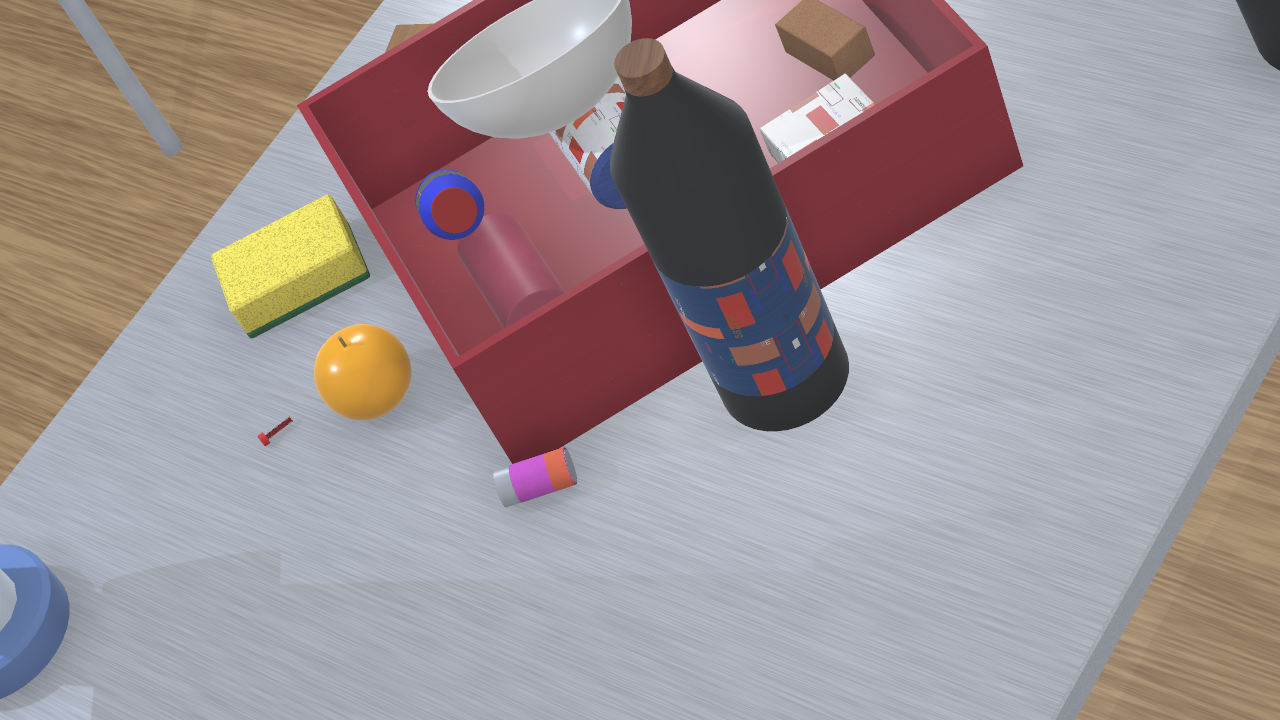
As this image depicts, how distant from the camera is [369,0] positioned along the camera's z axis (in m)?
3.507

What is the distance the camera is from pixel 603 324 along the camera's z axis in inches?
63.40

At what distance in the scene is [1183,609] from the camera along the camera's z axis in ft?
8.306

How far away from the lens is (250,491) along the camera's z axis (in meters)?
1.732

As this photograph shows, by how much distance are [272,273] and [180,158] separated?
1.684 m

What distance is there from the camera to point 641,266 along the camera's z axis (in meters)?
1.591

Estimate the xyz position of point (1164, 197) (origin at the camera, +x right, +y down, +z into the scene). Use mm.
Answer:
(344, -107, 1635)

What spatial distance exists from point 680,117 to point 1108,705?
4.117 feet

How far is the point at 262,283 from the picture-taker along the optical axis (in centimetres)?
180.0

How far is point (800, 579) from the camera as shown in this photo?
1.546 meters

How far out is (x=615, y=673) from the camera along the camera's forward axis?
1.547 meters

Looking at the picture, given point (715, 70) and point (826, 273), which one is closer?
point (826, 273)

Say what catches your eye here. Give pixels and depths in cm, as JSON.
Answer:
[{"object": "cylinder", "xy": [507, 268], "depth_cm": 170.9}, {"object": "sponge", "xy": [289, 266], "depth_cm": 180.2}]

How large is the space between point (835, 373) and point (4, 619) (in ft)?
1.914

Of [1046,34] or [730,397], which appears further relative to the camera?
[1046,34]

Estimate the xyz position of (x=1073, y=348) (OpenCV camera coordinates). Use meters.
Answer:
(0.276, -0.007, 1.585)

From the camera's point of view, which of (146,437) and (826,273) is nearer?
(826,273)

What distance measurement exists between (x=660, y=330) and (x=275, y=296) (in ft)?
1.055
